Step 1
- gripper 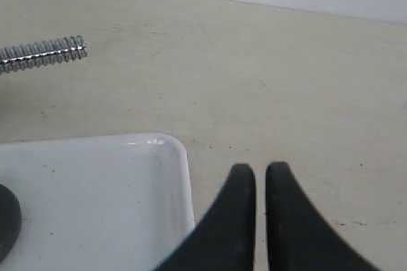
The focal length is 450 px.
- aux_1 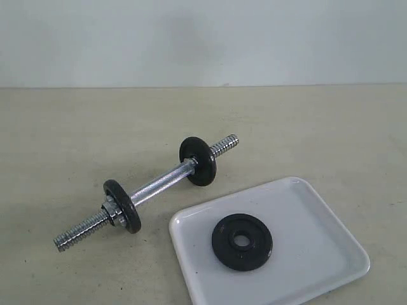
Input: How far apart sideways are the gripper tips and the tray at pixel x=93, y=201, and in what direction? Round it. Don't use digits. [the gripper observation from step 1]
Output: left: thirteen centimetres
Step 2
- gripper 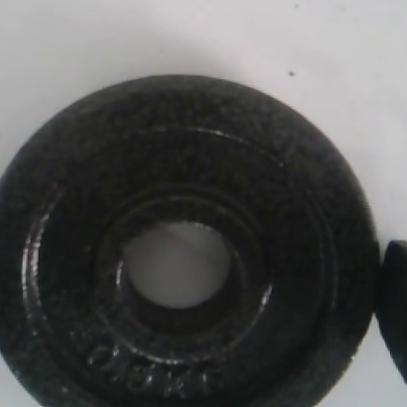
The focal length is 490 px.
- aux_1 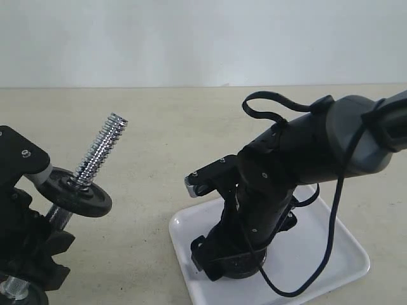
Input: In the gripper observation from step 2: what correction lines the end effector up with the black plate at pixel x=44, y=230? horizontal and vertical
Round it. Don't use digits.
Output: left: three centimetres and up: two centimetres
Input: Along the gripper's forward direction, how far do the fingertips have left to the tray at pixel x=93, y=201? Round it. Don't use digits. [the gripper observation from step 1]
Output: nineteen centimetres
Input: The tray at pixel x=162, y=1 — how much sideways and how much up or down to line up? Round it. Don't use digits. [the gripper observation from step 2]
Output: left: zero centimetres and up: seven centimetres
